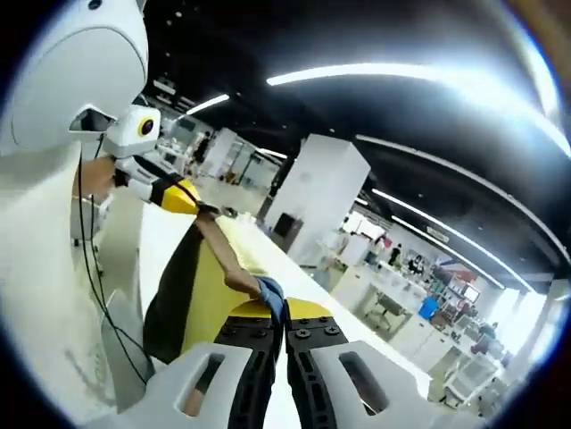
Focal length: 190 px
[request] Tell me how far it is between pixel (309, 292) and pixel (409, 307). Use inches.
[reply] ~67.2 inches
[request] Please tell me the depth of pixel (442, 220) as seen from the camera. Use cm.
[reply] The camera is 364.4 centimeters from pixel (442, 220).
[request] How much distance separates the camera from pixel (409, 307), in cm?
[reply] That's 179.1 centimeters.
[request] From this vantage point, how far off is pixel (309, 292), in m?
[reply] 1.157 meters from the camera.
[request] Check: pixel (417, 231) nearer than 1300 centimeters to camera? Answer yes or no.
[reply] Yes.
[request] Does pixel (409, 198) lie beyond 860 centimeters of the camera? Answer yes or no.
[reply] No.
